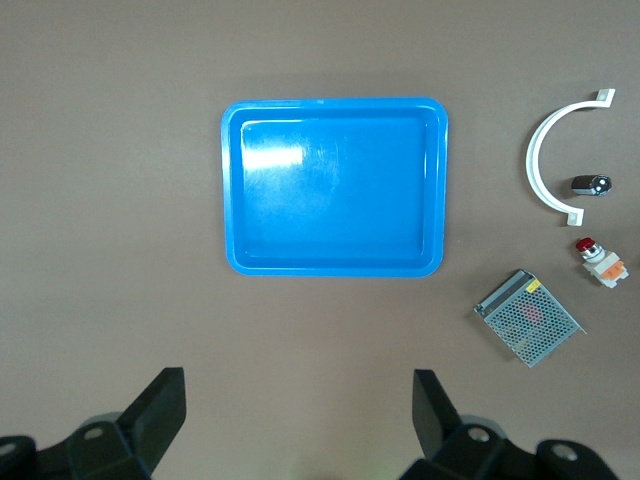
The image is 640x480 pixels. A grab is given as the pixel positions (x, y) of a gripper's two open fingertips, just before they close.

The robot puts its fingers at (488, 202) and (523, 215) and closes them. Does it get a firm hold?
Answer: No

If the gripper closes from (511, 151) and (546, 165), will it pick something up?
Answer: Yes

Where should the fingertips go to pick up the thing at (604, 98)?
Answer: [[518, 151], [540, 154]]

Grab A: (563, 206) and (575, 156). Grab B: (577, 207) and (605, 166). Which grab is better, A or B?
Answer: B

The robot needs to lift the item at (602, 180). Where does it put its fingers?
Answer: [[586, 201], [589, 169]]

